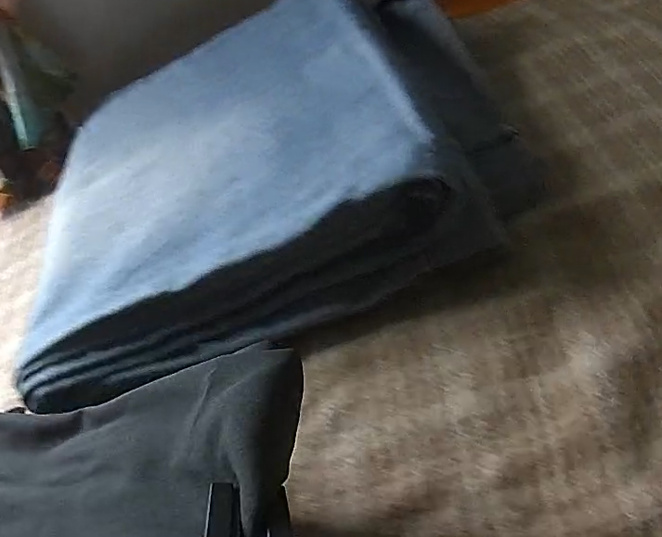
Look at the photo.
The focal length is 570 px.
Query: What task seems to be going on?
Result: It looks like folded cloth items are being handled or arranged on a fabric-covered surface.
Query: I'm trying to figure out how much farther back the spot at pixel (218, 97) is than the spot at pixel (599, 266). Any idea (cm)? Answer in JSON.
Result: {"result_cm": 11.9}
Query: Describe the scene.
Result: A folded blue cloth lies on a beige and brown checked fabric surface. A dark grey cloth is in the lower left, next to a black gripper part at the bottom edge. Something colorful and blurry is partly visible at the upper left.
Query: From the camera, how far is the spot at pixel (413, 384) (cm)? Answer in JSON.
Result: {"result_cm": 20.3}
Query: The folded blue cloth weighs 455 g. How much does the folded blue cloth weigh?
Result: 455 g
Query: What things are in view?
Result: Folded blue cloth, dark grey cloth, checked beige fabric, colorful item at the left edge
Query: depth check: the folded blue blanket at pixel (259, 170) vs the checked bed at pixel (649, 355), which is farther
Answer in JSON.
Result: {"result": "folded blue blanket"}
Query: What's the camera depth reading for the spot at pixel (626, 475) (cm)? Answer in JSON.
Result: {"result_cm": 15.5}
